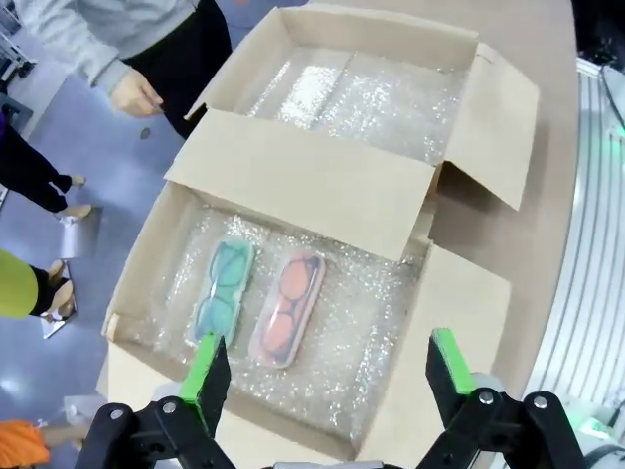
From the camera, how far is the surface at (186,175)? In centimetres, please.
About 52.6cm
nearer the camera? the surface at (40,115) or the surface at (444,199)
The surface at (444,199)
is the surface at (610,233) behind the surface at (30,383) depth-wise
No
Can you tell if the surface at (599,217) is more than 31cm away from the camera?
Yes
